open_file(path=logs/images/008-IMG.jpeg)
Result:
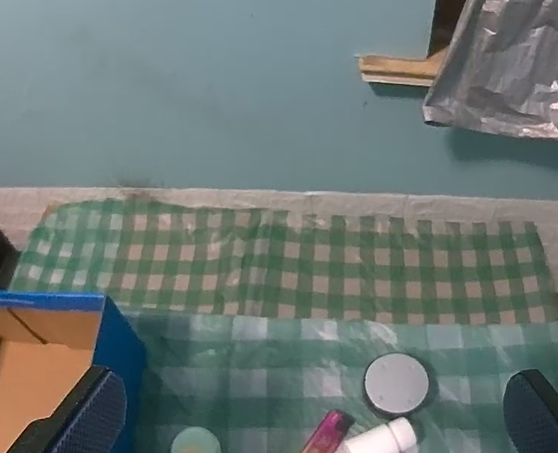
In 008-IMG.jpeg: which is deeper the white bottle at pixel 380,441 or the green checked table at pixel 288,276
The green checked table.
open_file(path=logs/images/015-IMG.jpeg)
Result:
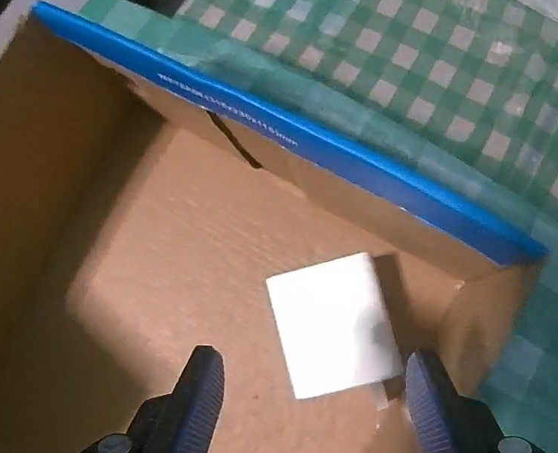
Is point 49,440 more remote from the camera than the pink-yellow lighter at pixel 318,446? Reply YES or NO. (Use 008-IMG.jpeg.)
NO.
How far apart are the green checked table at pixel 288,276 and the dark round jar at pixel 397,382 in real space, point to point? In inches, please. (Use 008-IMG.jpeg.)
19.5 inches.
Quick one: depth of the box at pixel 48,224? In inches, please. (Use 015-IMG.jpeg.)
9.9 inches.
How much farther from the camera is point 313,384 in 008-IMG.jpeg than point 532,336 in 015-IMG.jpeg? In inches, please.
8.1 inches.
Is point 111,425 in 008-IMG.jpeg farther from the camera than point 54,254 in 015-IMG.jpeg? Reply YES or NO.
NO.
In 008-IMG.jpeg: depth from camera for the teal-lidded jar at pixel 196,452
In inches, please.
12.5 inches.
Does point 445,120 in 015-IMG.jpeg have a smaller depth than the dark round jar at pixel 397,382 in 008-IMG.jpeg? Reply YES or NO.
NO.
